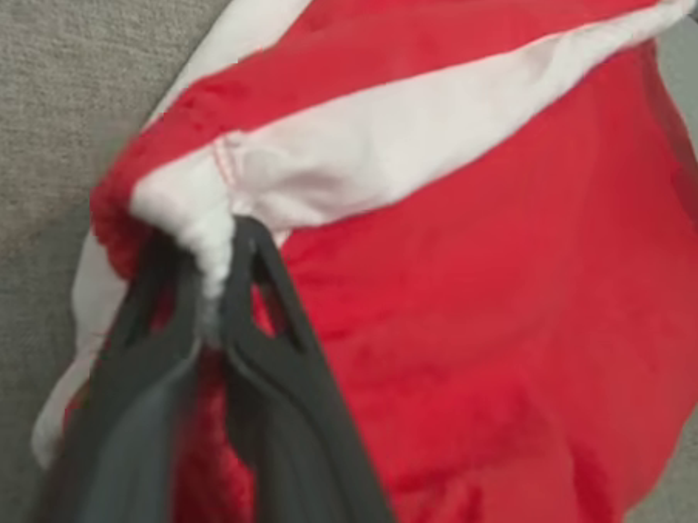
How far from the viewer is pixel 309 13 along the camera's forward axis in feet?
0.65

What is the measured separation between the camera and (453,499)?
17.0 cm

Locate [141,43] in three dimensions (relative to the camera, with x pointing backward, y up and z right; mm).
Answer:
(-155, 47, -44)

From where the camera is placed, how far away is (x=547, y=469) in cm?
19.2

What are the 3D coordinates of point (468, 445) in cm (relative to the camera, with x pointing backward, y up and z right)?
(-18.2, -4.1, 2.6)

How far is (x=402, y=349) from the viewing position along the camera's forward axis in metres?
0.17

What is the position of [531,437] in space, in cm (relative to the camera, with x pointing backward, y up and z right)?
(-19.4, -4.1, 4.2)

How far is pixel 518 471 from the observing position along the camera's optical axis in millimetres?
186

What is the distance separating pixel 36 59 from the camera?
0.13 m

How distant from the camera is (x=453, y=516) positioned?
16.8 centimetres

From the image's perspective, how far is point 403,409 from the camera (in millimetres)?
172

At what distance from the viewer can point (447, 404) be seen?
0.18m
